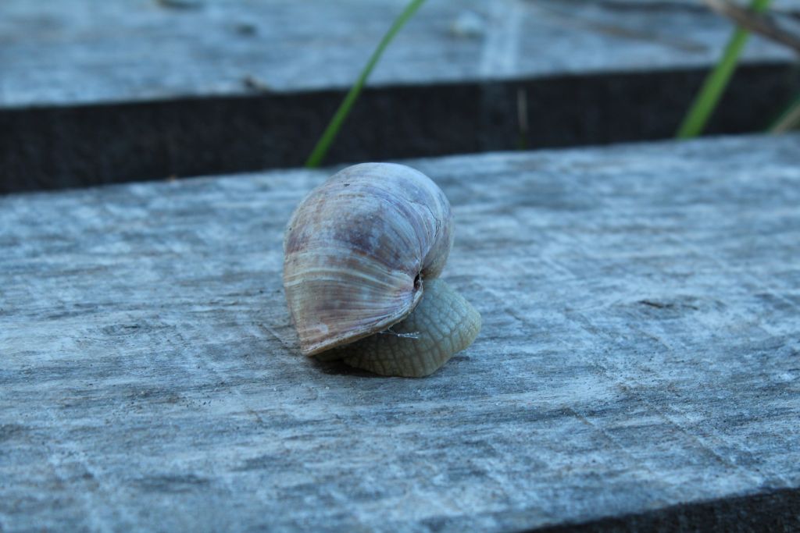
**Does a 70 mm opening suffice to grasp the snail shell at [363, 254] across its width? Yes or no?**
yes

